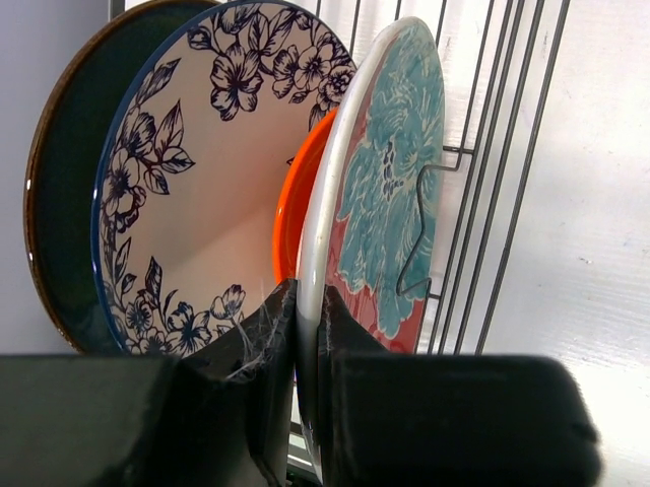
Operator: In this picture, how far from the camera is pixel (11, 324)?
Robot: I'd say 395 mm.
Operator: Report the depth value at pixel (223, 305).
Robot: 227 mm from the camera.
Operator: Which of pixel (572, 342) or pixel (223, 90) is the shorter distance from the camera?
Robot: That's pixel (223, 90).
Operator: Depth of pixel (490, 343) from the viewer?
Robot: Approximately 317 mm.
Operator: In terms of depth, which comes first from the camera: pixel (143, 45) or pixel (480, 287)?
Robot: Pixel (143, 45) is closer to the camera.
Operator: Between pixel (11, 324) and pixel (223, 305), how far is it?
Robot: I'd say 310 mm.
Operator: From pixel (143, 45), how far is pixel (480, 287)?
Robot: I get 272 mm.
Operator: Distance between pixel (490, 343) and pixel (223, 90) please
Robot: 268 mm or so.
